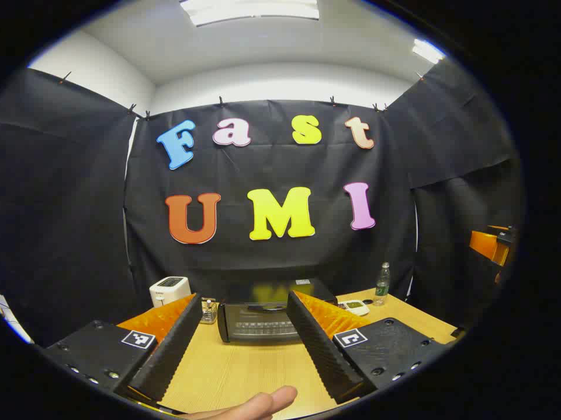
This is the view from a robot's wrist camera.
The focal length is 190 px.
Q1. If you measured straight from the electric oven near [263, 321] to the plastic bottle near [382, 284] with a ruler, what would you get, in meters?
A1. Straight line: 0.492 m.

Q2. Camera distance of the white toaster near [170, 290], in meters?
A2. It's roughly 0.553 m from the lens.

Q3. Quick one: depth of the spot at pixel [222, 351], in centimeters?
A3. Somewhere near 38.5 cm.

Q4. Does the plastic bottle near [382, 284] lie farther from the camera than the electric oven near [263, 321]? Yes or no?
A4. Yes.

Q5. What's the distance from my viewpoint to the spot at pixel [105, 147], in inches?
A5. It's roughly 25.8 in from the lens.

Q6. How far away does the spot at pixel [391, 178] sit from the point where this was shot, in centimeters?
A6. 103.2 cm from the camera.

